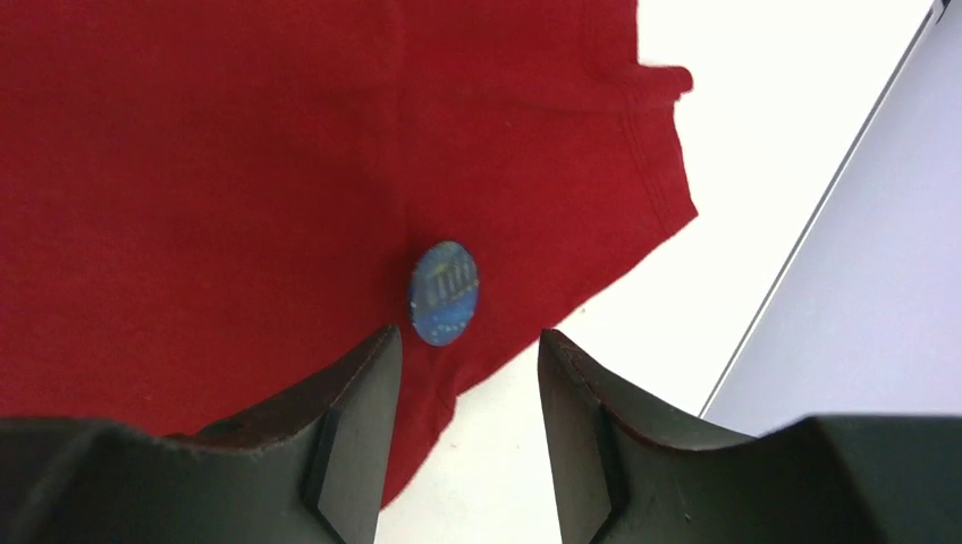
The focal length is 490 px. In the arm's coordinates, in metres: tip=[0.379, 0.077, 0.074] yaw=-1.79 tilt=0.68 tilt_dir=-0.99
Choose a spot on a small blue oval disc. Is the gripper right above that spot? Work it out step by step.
Small blue oval disc: at (444, 291)
Spot straight below the gripper: (394, 265)
Error right in the picture ≈ 0.017 m
Error up in the picture ≈ -0.012 m
Picture right, in the arm's axes = (cos(yaw), sin(yaw)) = (cos(-1.79), sin(-1.79)) = (-0.217, -0.976)
Picture up, in the arm's axes = (-sin(yaw), cos(yaw)) = (0.976, -0.217)
Move = error right × picture right + error up × picture up = 0.017 × (-0.217, -0.976) + (-0.012) × (0.976, -0.217) = (-0.015, -0.014) m
Target = tip + move = (0.379, 0.077) + (-0.015, -0.014) = (0.364, 0.063) m
Distance to move = √((-0.015)² + (-0.014)²) = 0.021 m
Lined up (within 0.02 m)? 0.021 ≥ 0.02, so no
